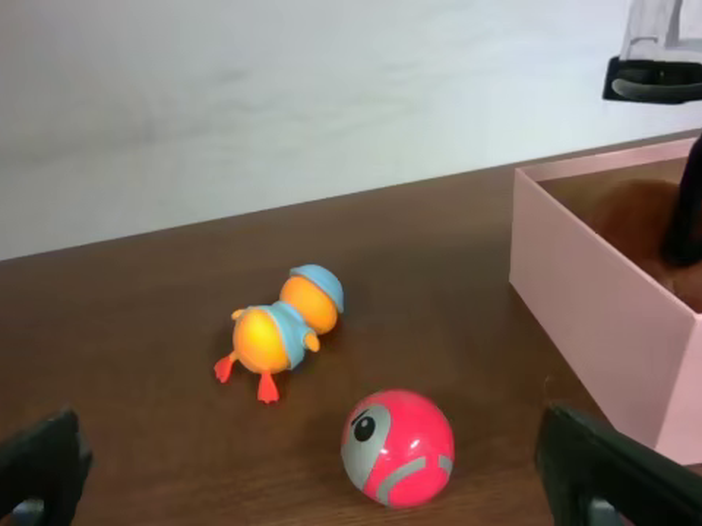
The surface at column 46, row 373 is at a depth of 0.39 m.
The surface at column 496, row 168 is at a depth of 0.63 m.
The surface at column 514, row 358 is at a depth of 0.34 m.
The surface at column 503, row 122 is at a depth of 0.61 m.
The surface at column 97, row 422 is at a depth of 0.33 m.
